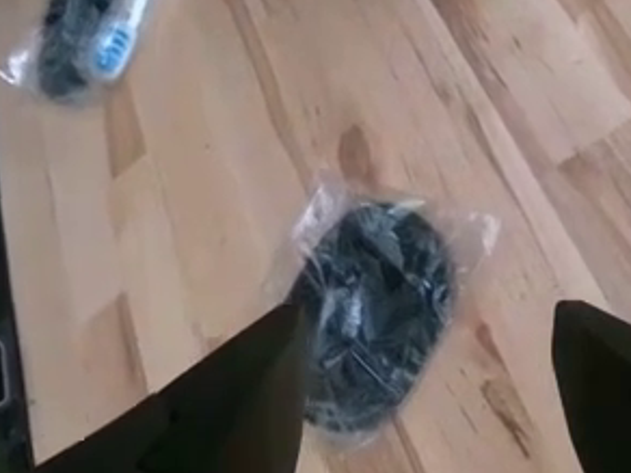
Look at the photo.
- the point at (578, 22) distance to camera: 26.7 cm
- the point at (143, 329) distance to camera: 37.6 cm
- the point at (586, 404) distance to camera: 9.1 cm
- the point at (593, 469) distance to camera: 9.0 cm
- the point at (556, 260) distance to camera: 25.1 cm
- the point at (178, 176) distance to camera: 38.8 cm
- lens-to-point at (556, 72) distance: 26.7 cm
